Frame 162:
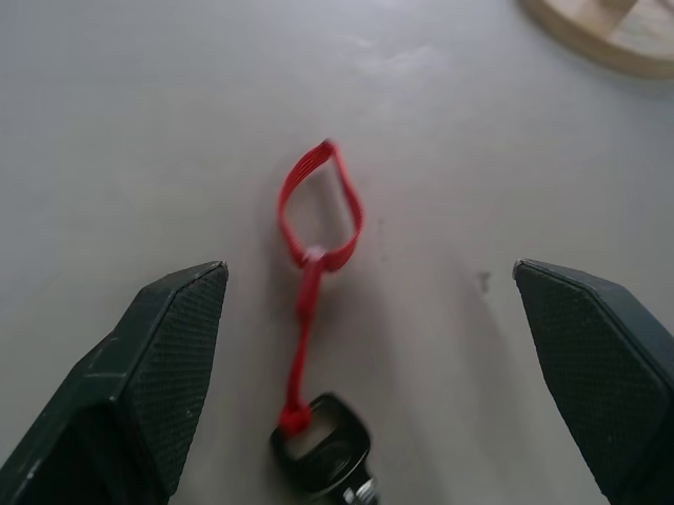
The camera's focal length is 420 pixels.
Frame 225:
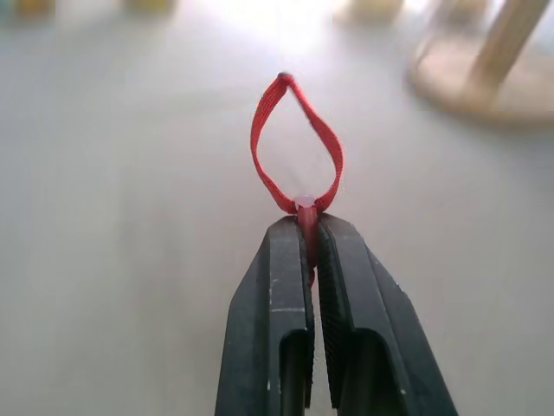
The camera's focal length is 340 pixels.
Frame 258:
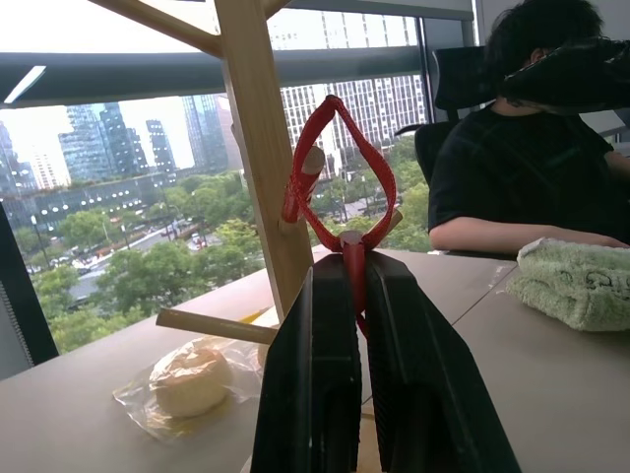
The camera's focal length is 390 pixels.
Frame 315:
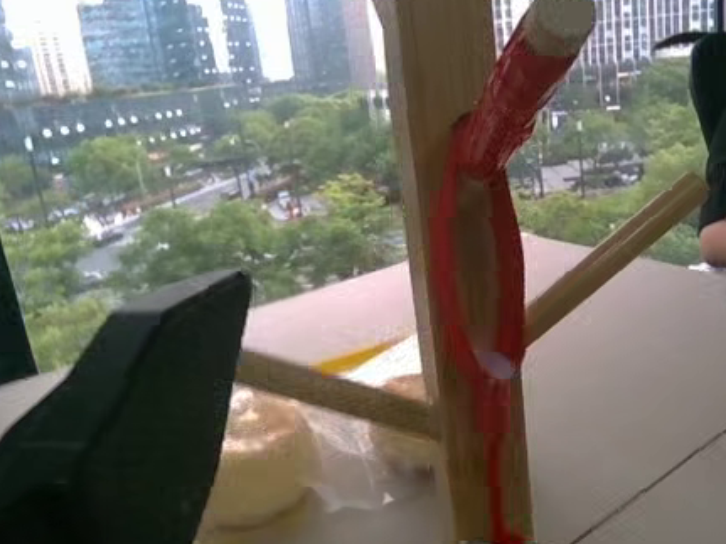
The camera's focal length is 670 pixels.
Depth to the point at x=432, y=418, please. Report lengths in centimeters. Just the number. 15.2
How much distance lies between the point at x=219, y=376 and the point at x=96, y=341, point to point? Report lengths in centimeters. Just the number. 1.9
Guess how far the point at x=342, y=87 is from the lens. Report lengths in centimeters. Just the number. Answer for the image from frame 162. 15.8
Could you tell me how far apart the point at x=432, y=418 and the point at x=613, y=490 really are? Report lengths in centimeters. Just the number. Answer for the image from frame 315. 22.3
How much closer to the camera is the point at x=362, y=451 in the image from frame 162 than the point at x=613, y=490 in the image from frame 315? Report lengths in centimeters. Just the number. 23.3
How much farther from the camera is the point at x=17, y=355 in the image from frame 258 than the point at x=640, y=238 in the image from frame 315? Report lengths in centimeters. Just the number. 47.2
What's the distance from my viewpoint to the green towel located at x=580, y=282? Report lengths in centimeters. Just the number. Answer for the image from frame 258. 33.9
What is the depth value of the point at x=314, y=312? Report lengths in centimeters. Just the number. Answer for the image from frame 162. 11.2
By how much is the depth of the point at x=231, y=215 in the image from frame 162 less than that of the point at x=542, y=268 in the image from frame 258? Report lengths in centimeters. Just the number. 25.3
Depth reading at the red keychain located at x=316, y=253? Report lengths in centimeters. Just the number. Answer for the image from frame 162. 11.0
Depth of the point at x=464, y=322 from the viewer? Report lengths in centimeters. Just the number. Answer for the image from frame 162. 12.3
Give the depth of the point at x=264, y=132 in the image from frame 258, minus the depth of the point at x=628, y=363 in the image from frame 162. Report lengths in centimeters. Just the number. 10.4
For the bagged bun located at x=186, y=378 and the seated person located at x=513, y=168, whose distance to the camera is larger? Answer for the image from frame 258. seated person
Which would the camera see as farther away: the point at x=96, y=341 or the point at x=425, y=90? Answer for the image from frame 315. point at x=425, y=90
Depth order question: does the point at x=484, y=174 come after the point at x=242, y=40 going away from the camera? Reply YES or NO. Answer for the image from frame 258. YES.
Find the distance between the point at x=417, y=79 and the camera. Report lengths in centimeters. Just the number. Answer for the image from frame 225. 29.9
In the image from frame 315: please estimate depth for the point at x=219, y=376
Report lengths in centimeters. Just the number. 8.8
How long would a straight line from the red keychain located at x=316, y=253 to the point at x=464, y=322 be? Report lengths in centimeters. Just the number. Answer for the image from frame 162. 4.9
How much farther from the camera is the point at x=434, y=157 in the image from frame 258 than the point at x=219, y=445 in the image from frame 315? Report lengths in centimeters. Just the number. 82.7
